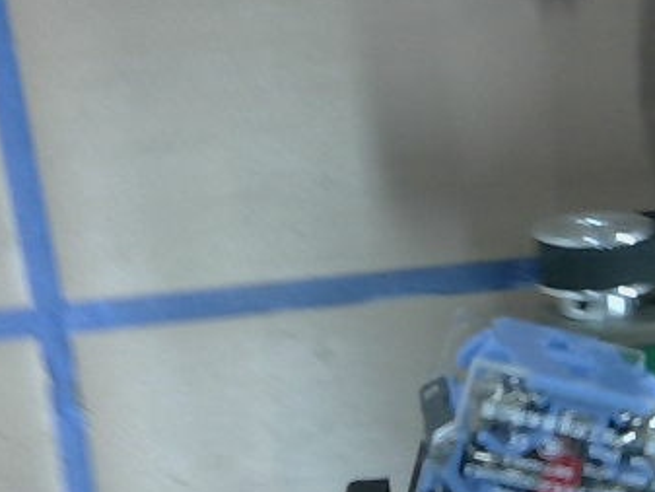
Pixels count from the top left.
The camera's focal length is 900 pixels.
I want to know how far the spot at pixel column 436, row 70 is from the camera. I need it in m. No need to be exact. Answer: 0.26 m
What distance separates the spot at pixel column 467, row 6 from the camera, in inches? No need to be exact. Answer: 10 in
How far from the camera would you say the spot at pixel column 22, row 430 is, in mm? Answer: 299 mm
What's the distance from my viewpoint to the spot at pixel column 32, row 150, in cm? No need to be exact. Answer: 28 cm
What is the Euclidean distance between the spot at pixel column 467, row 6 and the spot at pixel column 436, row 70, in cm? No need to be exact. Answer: 2 cm
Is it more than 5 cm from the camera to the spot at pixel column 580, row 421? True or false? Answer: true
